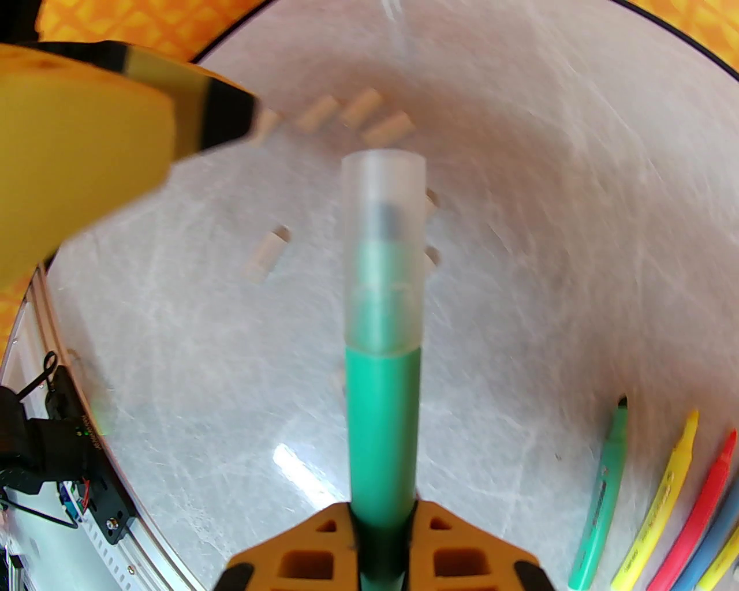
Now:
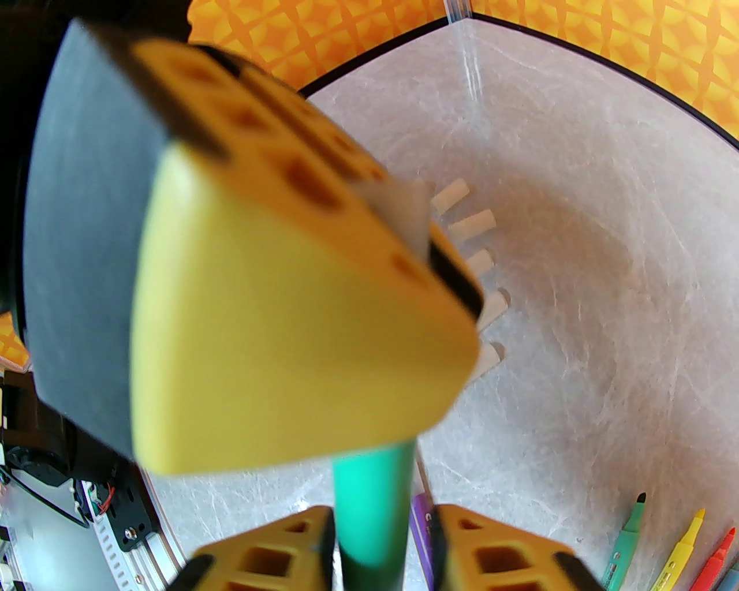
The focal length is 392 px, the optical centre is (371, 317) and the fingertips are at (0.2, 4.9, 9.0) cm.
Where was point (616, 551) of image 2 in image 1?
[603, 466]
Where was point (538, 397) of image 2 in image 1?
[484, 300]
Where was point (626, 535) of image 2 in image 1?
[612, 447]
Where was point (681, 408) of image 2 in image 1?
[653, 298]
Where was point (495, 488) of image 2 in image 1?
[452, 408]
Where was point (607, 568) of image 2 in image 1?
[596, 486]
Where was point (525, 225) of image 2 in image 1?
[447, 122]
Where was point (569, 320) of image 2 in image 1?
[508, 212]
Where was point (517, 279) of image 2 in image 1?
[443, 177]
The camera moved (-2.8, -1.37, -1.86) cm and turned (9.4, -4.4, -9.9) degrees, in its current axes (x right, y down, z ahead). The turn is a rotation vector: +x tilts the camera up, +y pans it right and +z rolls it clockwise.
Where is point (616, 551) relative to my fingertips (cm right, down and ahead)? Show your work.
Match in image 1: (603, 466)
Lens distortion: too large to triangulate
Depth ~ 16.4 cm
Right of the camera ~ 15.0 cm
Down from the camera ~ 14.4 cm
From the fingertips = (right, down, depth) - fingertips = (15.0, 14.4, 16.4) - (0.2, 4.9, 9.0) = (14.8, 9.5, 7.4) cm
Between the fingers? no
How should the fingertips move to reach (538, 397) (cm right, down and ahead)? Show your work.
Match in image 1: (484, 300)
Lens distortion: too large to triangulate
Depth ~ 23.4 cm
Right of the camera ~ 10.9 cm
Down from the camera ~ 5.3 cm
From the fingertips = (right, down, depth) - fingertips = (10.9, 5.3, 23.4) - (0.2, 4.9, 9.0) = (10.7, 0.4, 14.4) cm
Between the fingers? no
